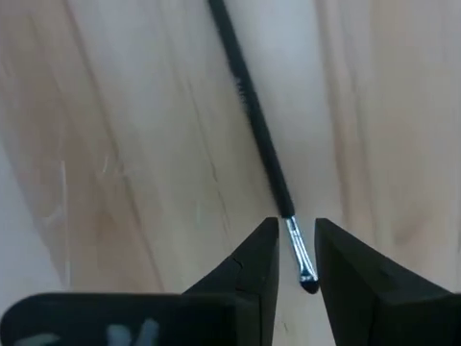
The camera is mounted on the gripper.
### In the wrist camera's image, what's the vertical gap between the thin makeup brush and the gripper's pointing direction? In m, please. Round it. Answer in JSON. Positive means up.
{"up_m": -0.03}

### Report the distance the thin makeup brush lies ahead of the fingertips along the gripper's heading. In m, please. Round it. Answer in JSON.
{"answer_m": 0.01}

